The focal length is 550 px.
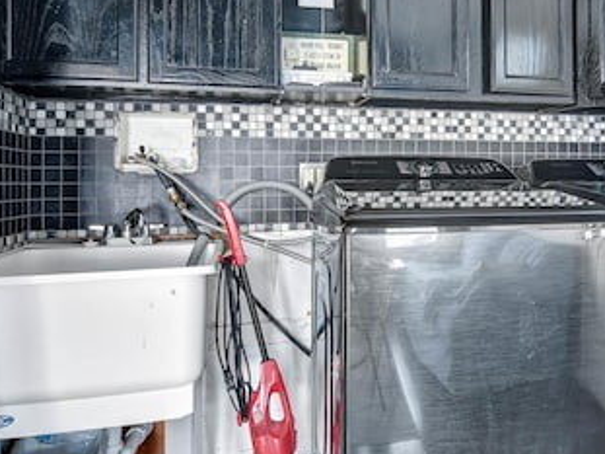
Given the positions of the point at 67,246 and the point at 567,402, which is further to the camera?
the point at 67,246

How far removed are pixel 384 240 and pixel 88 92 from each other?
135cm

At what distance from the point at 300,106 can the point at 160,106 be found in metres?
0.53

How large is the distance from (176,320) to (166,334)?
39 millimetres

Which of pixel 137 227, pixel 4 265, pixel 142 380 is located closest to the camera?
pixel 142 380

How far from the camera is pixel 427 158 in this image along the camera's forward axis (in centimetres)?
218

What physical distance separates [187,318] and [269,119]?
1.04 meters

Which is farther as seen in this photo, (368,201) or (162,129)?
(162,129)

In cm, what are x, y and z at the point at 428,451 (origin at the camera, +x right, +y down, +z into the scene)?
(30, 50, 128)

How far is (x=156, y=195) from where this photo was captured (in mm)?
2283

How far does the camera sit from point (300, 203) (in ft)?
7.67

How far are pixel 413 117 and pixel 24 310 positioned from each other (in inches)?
62.0

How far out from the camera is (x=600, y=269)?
1.27m

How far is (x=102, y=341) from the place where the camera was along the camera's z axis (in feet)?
4.91

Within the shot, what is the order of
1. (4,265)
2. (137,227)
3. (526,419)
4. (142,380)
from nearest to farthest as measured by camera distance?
(526,419) < (142,380) < (4,265) < (137,227)

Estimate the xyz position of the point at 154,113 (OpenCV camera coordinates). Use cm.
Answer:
(-54, -44, 224)

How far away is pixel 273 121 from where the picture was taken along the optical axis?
2.30 m

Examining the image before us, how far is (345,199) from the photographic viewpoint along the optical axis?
1.47 metres

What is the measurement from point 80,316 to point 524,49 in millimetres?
1744

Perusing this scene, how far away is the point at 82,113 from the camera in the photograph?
2.25 meters

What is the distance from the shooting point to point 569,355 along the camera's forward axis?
128cm

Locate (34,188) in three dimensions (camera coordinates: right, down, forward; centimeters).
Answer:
(-92, -16, 222)

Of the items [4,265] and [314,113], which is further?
[314,113]
